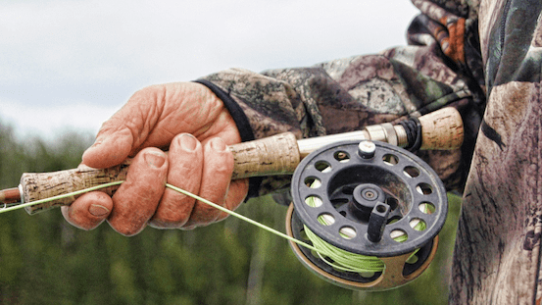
the reel spool @ [367, 215] width across	8.6 centimetres.
the reel spool @ [367, 215] range from camera	48.0 centimetres.
the cork grip @ [244, 159] tip-to-tip length	27.2 centimetres.
the cork grip @ [244, 159] observed depth	52.8 centimetres.
